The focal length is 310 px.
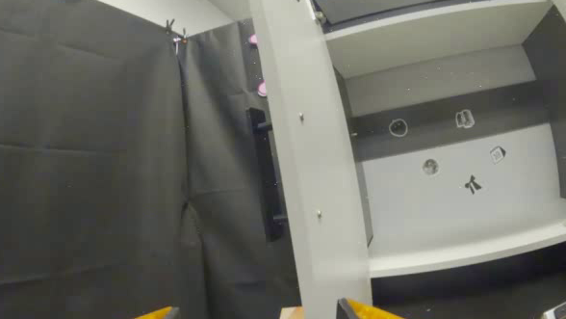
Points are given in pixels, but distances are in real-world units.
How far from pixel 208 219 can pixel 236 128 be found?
42.4 cm

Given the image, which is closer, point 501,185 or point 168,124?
point 501,185

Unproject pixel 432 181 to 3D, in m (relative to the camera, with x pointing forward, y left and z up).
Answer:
(0.667, -0.354, -0.061)

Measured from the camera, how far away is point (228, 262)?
115.2 centimetres

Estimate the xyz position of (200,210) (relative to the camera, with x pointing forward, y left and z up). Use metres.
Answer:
(1.194, 0.329, -0.236)

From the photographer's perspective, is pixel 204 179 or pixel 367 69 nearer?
pixel 367 69

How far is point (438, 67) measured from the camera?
2.176 ft

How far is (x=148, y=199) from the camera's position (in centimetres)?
99.3

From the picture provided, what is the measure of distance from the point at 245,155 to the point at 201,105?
12.46 inches

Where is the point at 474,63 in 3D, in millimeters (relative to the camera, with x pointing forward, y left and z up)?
(625, -481, 263)

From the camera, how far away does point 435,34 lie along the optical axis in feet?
1.768

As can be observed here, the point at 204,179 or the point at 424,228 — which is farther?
the point at 204,179

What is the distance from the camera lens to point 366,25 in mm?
514

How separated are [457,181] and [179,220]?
940 millimetres

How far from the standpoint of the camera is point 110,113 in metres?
0.924

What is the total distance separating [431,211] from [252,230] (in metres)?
0.677

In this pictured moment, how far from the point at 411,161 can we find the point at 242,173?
654 millimetres

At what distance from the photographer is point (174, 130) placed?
3.938ft

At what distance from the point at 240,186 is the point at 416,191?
2.199 feet

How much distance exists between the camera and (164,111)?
3.844 feet

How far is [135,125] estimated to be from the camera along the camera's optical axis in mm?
1017
